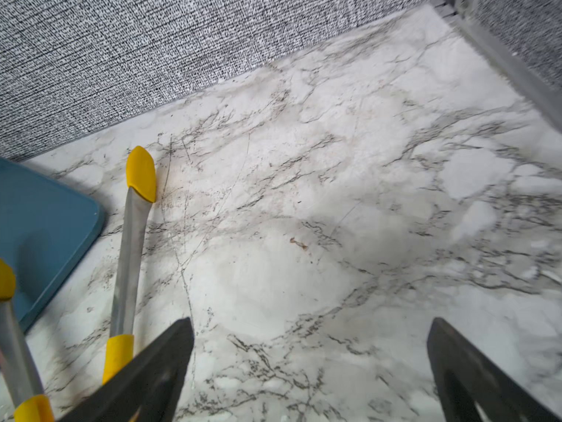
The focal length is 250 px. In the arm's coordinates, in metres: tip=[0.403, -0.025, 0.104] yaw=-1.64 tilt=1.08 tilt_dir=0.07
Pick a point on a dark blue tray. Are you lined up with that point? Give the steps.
Dark blue tray: pixel (32, 221)
Where the gripper would land if it went straight down: (344, 353)
Gap right in the picture ≈ -0.400 m
Gap up in the picture ≈ 0.142 m
Picture right, in the arm's axes = (cos(yaw), sin(yaw)) = (cos(-1.64), sin(-1.64)) = (-0.069, -0.998)
Picture up, in the arm's axes = (-sin(yaw), cos(yaw)) = (0.998, -0.069)
Move = gap right × picture right + gap up × picture up = -0.400 × (-0.069, -0.998) + 0.142 × (0.998, -0.069) = (0.169, 0.389) m
Target = tip + move = (0.403, -0.025) + (0.169, 0.389) = (0.572, 0.364) m
Distance to move = √(0.169² + 0.389²) = 0.424 m
Lined up (within 0.02 m)? 0.424 ≥ 0.02, so no
